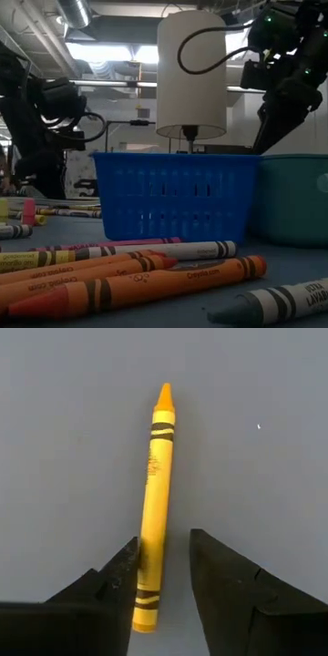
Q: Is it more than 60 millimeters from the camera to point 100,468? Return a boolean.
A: true
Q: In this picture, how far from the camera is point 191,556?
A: I'd estimate 101 millimeters.
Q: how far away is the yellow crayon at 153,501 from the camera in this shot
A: 109 millimeters from the camera.
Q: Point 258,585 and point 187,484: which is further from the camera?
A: I'd go with point 187,484.
